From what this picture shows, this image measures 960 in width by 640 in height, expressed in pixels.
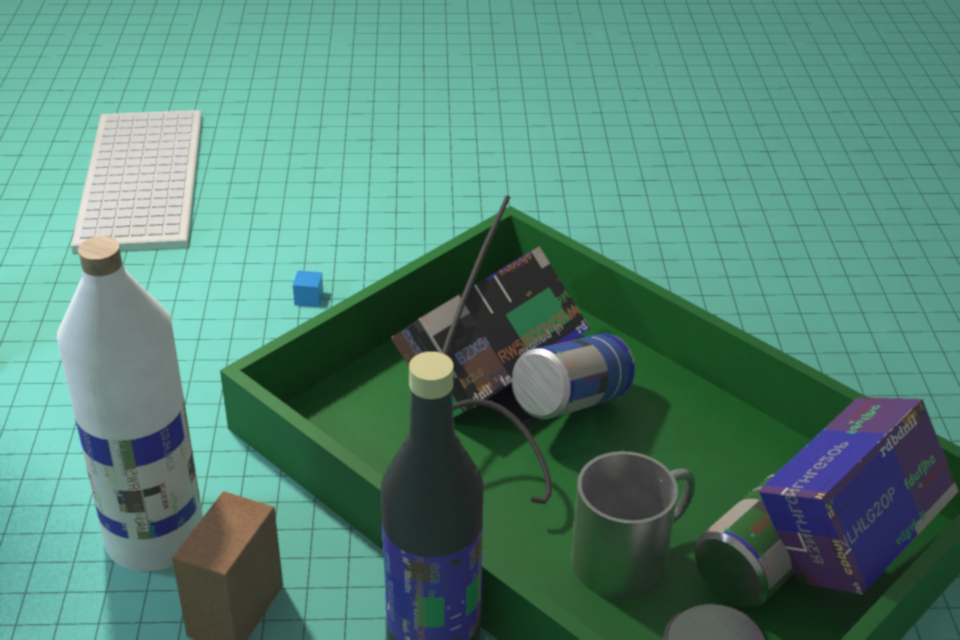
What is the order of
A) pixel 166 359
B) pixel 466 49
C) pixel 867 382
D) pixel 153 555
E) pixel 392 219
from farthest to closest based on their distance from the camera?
pixel 466 49
pixel 392 219
pixel 867 382
pixel 153 555
pixel 166 359

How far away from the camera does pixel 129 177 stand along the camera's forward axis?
162.4 cm

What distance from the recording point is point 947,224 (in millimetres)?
1601

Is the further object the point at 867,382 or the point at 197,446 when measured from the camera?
the point at 867,382

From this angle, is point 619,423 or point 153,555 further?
point 619,423

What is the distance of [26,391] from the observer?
1338mm

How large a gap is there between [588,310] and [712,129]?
0.448m

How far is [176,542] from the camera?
1149 mm

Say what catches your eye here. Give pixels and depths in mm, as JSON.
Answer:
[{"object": "block", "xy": [308, 288], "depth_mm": 1440}]

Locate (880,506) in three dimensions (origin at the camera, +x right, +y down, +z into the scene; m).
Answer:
(0.323, 0.151, 1.077)

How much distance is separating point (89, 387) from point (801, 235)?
2.912ft

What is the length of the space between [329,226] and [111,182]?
0.905ft

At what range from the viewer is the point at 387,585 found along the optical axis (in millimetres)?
1028

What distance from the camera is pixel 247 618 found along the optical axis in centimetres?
108.8

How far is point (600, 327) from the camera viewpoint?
1429 mm

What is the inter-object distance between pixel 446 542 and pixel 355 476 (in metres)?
0.205

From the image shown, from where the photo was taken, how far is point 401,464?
95.5 cm

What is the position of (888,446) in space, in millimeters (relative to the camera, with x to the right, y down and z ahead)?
(332, 103, 1085)
